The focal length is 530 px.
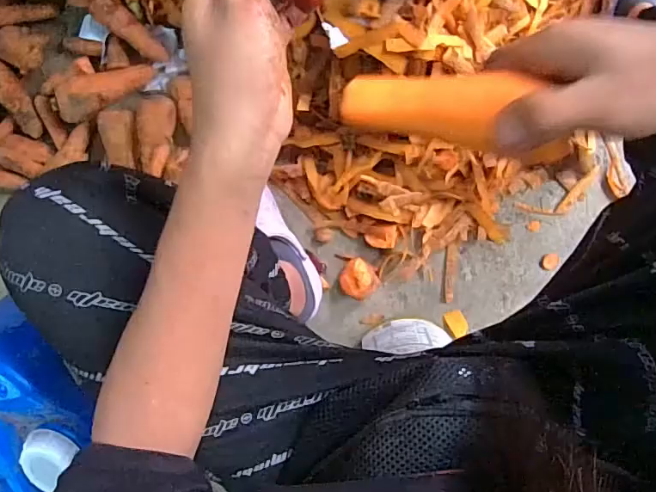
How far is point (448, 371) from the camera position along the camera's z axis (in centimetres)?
34.5

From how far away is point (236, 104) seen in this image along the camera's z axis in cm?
23.7

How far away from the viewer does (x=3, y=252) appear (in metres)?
0.295

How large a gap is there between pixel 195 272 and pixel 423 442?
17.9cm

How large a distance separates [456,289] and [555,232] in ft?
0.543

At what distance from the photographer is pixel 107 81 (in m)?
0.623

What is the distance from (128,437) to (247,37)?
0.747 ft

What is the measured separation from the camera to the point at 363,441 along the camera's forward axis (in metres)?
0.333

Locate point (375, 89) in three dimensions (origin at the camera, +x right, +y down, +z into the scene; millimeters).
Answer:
(24, -77, 255)

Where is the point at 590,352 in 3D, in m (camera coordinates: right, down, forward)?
(0.189, 0.074, 0.338)

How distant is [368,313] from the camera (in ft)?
2.442

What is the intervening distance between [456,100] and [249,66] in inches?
3.90

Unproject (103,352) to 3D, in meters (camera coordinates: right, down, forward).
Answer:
(-0.140, 0.067, 0.307)

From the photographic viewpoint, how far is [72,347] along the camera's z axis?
303 mm

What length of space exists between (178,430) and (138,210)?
0.497 feet

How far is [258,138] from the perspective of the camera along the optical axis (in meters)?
0.251

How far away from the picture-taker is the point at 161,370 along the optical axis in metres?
0.276
